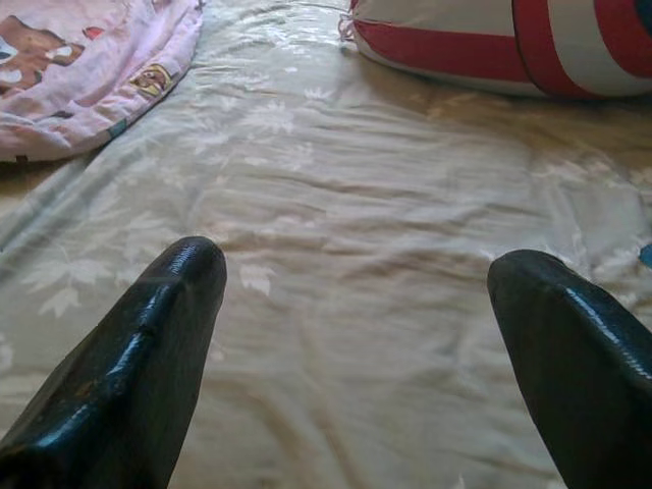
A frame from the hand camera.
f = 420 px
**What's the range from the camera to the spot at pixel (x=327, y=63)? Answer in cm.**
Approximately 75.0 cm

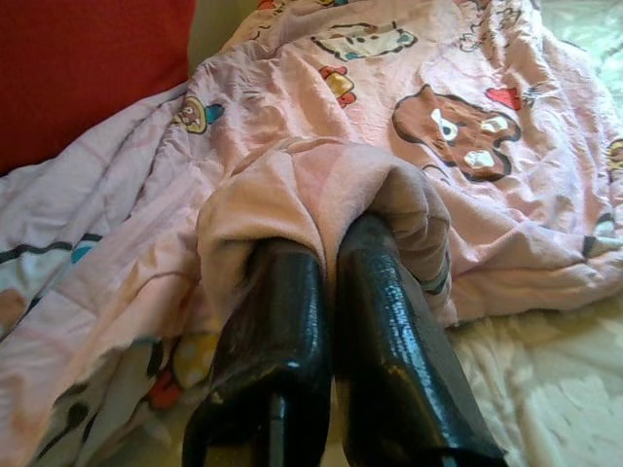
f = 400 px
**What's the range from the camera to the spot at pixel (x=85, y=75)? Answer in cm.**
Approximately 49.2 cm

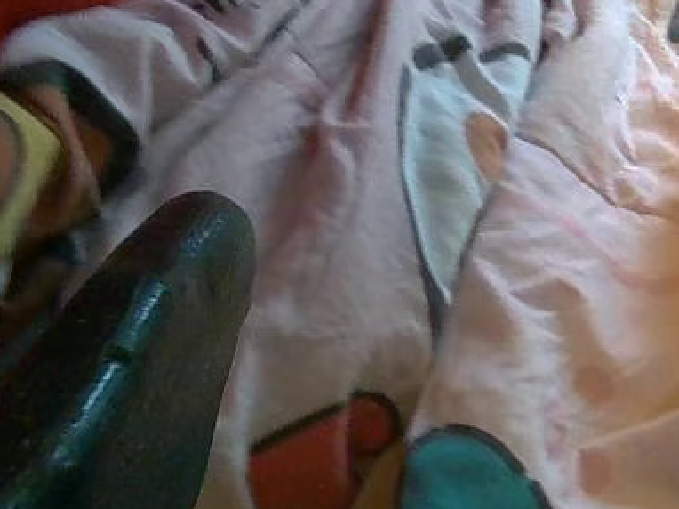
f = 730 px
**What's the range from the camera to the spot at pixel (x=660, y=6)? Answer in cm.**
Approximately 46.3 cm

